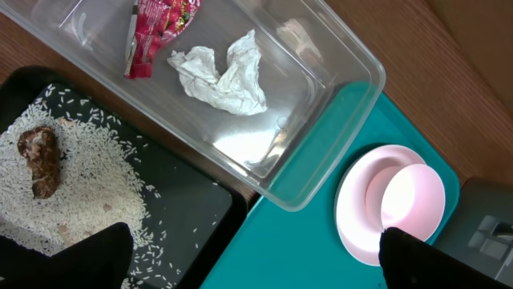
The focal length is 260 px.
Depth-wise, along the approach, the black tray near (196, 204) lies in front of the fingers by 19.1 cm.
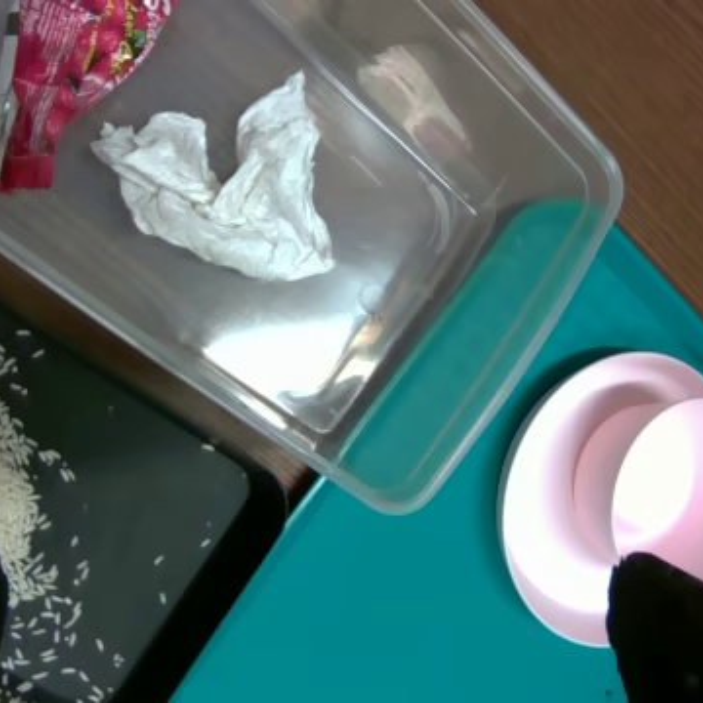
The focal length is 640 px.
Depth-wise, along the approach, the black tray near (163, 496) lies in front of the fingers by 19.1 cm.
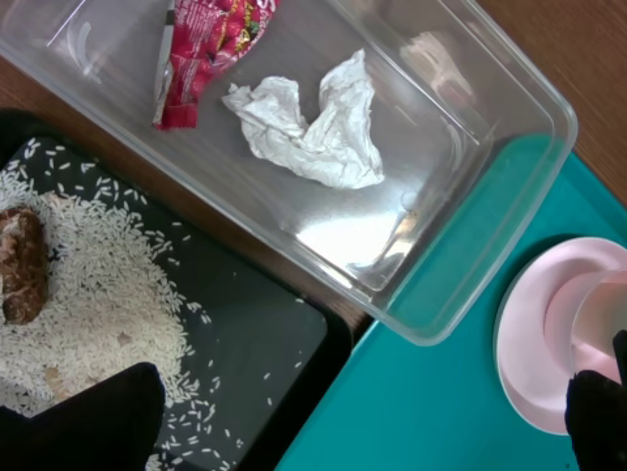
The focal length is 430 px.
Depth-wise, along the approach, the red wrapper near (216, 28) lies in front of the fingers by 23.9 cm.
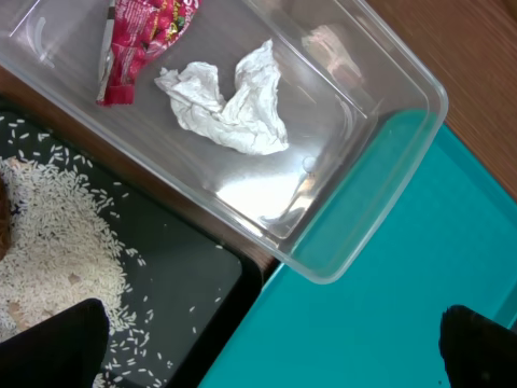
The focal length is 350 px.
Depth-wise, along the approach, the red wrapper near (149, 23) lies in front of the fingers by 23.8 cm.
